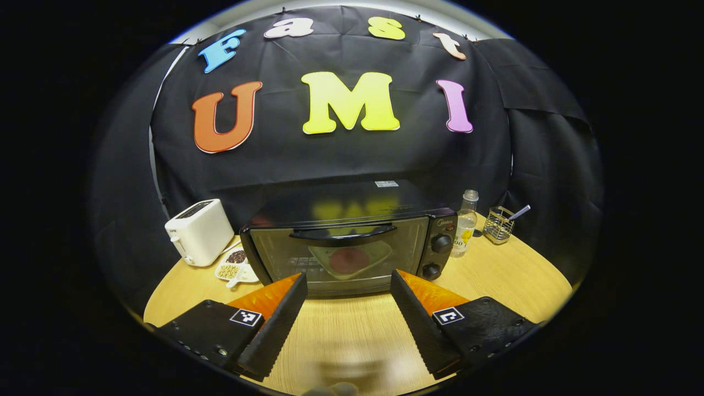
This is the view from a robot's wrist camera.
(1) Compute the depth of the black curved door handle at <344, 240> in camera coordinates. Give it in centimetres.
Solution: approx. 20 cm
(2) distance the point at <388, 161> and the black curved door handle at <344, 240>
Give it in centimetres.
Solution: approx. 43 cm
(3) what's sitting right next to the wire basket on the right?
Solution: A clear bottle with a yellow-marked label
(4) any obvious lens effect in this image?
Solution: Strong fisheye distortion with black corners
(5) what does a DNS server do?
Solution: It translates domain names into IP addresses.
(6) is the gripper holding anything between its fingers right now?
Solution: No, it's empty
